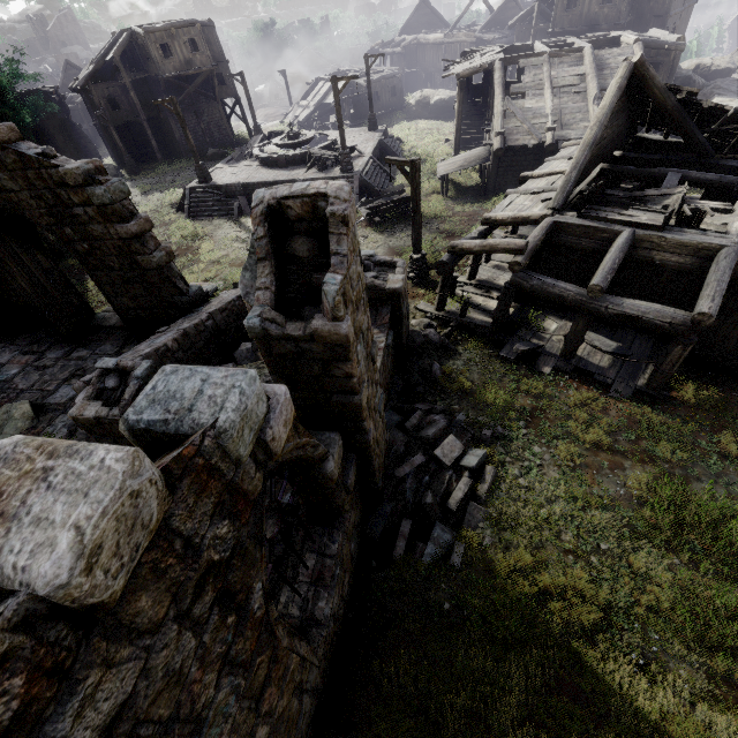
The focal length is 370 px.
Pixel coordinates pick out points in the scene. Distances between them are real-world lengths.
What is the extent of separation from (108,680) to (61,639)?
16.7 inches

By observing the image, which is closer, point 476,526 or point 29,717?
point 29,717

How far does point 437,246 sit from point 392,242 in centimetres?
236

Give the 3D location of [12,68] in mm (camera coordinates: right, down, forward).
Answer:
(-30164, -25389, 31188)

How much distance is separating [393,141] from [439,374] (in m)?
26.6

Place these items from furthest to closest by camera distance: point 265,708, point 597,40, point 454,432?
point 597,40 > point 454,432 > point 265,708

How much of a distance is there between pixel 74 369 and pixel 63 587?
42.3 ft

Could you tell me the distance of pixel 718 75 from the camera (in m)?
33.1

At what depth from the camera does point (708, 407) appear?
980 centimetres

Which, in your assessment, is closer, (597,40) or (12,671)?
(12,671)

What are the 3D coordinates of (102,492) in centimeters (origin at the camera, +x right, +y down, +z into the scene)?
(-117, 54, 161)

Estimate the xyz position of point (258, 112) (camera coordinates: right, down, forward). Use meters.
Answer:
(-16.26, -37.87, 54.47)

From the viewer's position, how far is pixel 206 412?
259 centimetres

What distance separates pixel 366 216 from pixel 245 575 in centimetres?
1991

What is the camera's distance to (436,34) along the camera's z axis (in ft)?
143

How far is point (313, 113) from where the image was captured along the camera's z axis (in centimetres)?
4000

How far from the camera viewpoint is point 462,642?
5.87 m

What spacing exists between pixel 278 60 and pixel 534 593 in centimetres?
10379

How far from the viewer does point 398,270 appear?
32.6 feet

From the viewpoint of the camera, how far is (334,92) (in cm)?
2034

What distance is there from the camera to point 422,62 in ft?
146

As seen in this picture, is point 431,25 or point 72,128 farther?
point 431,25

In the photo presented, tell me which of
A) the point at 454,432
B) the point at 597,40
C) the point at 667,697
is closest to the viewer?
the point at 667,697
